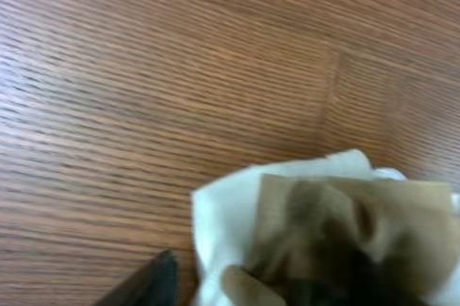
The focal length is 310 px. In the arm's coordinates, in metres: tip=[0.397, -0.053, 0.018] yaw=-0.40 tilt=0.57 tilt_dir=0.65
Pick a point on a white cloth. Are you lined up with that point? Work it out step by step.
White cloth: pixel (227, 204)
Where the gripper would land: (247, 251)
Offset right in the picture ≈ -0.006 m
Offset up in the picture ≈ 0.016 m
Picture right, in the arm's axes = (cos(yaw), sin(yaw)) = (cos(-0.40), sin(-0.40)) = (0.921, -0.389)
Picture up, in the arm's axes = (-sin(yaw), cos(yaw)) = (0.389, 0.921)
Move = offset right × picture right + offset up × picture up = -0.006 × (0.921, -0.389) + 0.016 × (0.389, 0.921) = (0.001, 0.017) m
New position = tip + move = (0.397, -0.053) + (0.001, 0.017) = (0.398, -0.036) m
Distance to move = √(0.001² + 0.017²) = 0.017 m
Lined up (within 0.02 m)? 0.017 < 0.02, so yes
